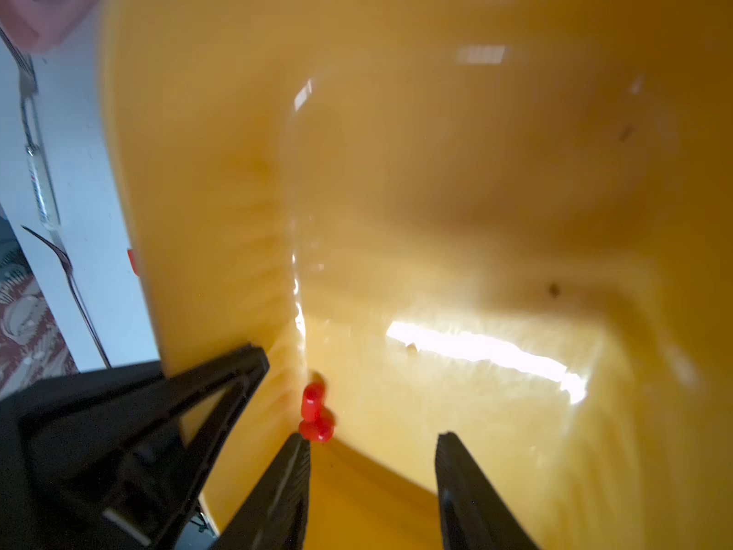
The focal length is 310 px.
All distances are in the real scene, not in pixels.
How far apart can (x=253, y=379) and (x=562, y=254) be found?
13.1 centimetres

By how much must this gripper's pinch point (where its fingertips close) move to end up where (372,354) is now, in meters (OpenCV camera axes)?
(0.002, -0.008, 0.078)

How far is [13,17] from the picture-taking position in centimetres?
22.0

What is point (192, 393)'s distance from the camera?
0.107m

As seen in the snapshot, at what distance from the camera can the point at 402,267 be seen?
0.144 metres

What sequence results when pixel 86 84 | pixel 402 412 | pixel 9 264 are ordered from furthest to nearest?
pixel 9 264 > pixel 86 84 > pixel 402 412

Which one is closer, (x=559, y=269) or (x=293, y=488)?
(x=293, y=488)

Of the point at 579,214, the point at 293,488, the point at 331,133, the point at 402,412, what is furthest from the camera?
the point at 402,412

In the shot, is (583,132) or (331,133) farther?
(331,133)

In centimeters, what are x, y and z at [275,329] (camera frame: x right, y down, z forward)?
(-4.8, 2.7, 16.4)

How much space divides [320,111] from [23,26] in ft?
0.882

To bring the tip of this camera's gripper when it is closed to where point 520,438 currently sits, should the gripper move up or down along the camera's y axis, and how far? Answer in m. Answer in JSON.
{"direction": "down", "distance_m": 0.026}

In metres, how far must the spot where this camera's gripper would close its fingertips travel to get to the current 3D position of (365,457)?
0.132

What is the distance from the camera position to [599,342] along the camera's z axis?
123mm

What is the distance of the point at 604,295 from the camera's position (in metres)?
0.116

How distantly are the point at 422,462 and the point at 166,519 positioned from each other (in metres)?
0.138

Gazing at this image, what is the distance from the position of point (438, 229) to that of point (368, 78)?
0.197 ft

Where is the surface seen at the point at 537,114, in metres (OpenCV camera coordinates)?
(0.056, -0.049, 0.101)

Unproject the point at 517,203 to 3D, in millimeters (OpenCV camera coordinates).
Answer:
(56, -25, 115)

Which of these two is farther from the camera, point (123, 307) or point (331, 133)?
point (123, 307)

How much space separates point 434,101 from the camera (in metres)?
0.109

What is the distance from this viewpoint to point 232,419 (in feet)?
0.398

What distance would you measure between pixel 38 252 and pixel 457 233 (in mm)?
520

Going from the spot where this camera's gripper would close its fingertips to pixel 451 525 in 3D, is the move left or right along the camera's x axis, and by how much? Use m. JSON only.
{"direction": "right", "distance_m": 0.022}

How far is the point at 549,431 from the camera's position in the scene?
0.145 m

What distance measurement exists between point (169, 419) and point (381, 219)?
0.340ft

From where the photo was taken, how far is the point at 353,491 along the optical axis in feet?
0.667
